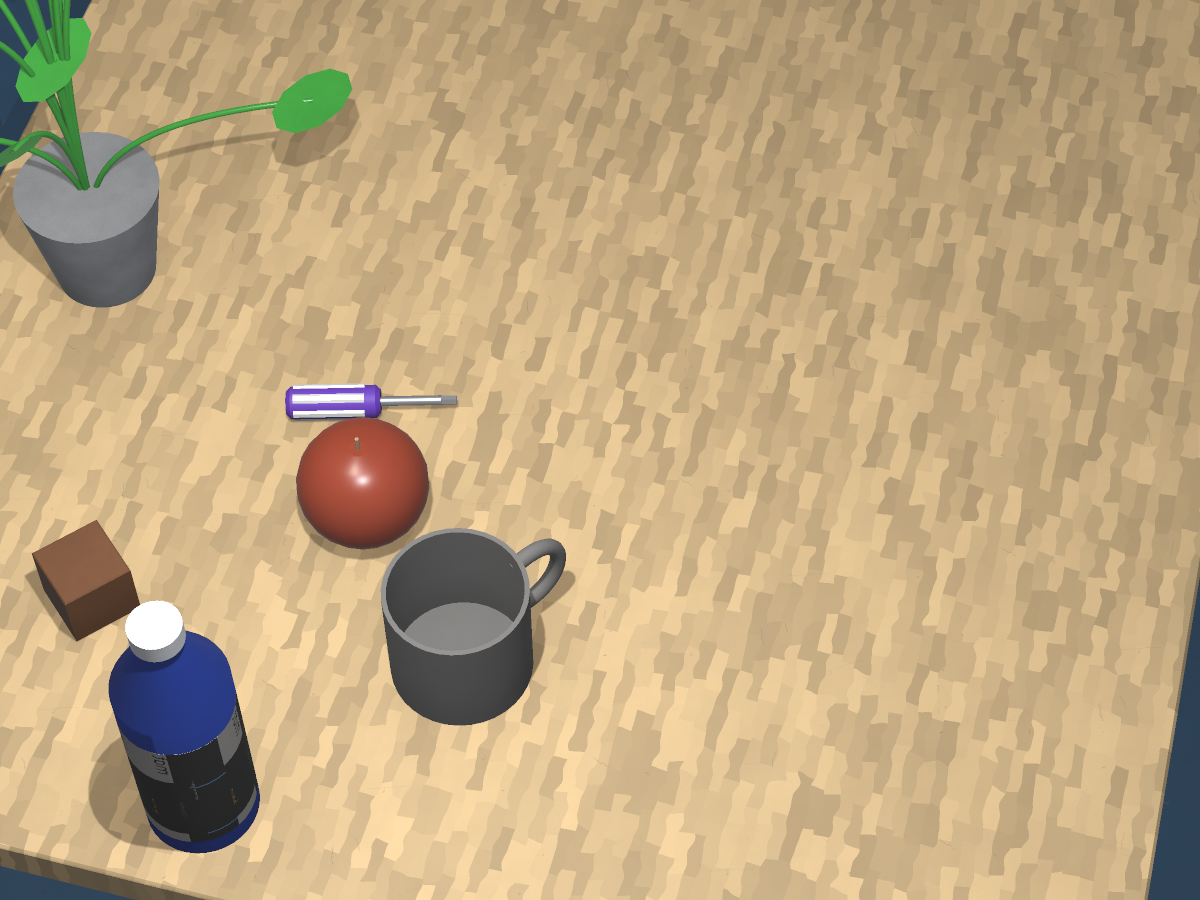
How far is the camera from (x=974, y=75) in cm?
187.7

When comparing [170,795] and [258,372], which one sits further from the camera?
[258,372]

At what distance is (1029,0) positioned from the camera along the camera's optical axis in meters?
1.919

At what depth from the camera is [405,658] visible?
1.537m

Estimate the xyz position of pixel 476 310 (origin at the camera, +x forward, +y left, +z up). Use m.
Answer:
(1.759, 0.082, 0.093)

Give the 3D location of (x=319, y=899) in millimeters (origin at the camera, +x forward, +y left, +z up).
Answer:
(1516, 161, -258)

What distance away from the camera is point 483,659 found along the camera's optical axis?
4.996ft

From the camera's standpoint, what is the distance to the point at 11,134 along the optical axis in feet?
8.830

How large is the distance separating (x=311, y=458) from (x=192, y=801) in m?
0.238

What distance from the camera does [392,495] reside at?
63.01 inches

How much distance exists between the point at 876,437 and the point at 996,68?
1.106 ft

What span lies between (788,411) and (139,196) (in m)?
0.442

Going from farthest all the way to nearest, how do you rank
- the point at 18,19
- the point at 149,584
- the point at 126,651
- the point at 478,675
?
the point at 18,19
the point at 149,584
the point at 478,675
the point at 126,651

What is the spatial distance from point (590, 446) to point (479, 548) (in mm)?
154

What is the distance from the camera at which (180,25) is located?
190.8 centimetres

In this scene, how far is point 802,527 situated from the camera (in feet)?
5.445

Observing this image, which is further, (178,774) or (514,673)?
(514,673)
